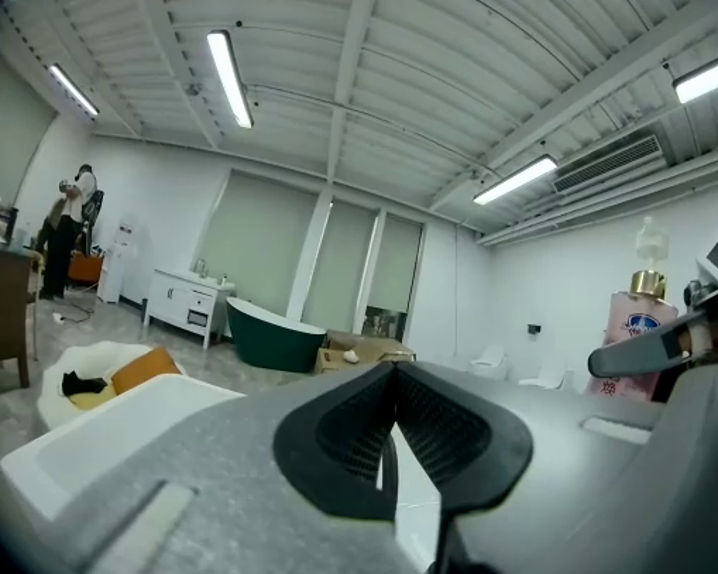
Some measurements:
Query: Tell me how far into the scene pixel [481, 251] sits, measured from the camera.
A) 5.33m
B) 2.52m
C) 1.73m
D) 3.67m
Result: D) 3.67m
Query: How far from the camera would you say pixel [536, 174] is?
A) 1.06m
B) 1.48m
C) 0.75m
Result: B) 1.48m
Query: At what distance from the camera does pixel [567, 210] appear?
A) 3.76m
B) 1.79m
Result: B) 1.79m
Query: Is it pixel [576, 158] or pixel [230, 299] that's farther from the camera?
A) pixel [230, 299]
B) pixel [576, 158]
Result: A) pixel [230, 299]
Query: Estimate the distance from the camera to pixel [470, 136].
A) 1.72m
B) 4.77m
C) 2.86m
D) 7.96m
Result: A) 1.72m
Query: What is the depth value of pixel [377, 106]?
A) 0.49m
B) 0.74m
C) 1.70m
D) 1.12m
Result: C) 1.70m
Query: If you stretched a string from pixel [576, 158] straight to pixel [481, 251], how long would it be?
A) 2.53m
B) 4.17m
C) 1.54m
D) 0.94m
Result: A) 2.53m
